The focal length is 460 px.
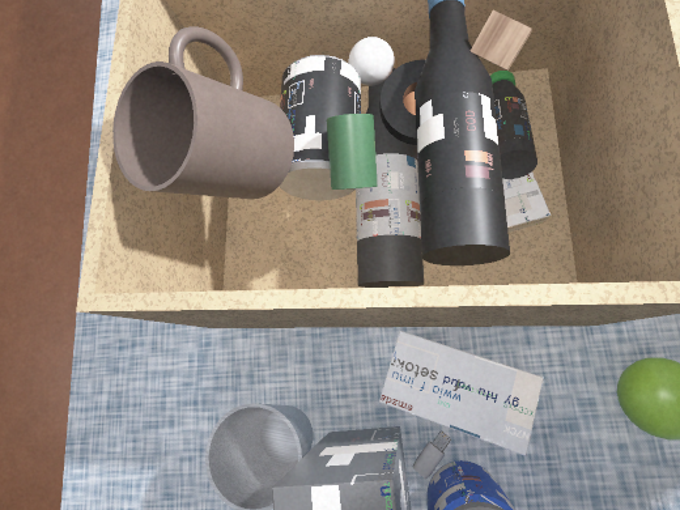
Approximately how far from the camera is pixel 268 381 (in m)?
0.49

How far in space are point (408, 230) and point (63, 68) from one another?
1.80 meters

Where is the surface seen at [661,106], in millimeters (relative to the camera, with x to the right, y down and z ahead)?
(209, -97, 300)

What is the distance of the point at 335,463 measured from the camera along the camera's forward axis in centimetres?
32.7

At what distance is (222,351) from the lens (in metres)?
0.51

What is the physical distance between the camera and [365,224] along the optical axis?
0.41 metres

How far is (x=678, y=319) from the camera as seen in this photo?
45.0cm

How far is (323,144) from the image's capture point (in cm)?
36.1

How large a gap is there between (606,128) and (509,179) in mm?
105

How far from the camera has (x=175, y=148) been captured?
1.172 feet

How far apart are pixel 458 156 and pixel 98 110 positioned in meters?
0.52

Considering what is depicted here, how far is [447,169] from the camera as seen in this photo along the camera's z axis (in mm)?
316

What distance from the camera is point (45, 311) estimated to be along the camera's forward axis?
57.22 inches

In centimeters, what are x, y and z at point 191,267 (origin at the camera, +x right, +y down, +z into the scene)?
(-14.6, 1.2, 44.5)

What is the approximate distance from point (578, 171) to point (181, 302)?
0.38 meters

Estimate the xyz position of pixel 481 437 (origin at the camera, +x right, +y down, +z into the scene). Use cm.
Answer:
(11.5, 14.8, 38.2)

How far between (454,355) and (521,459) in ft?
0.45
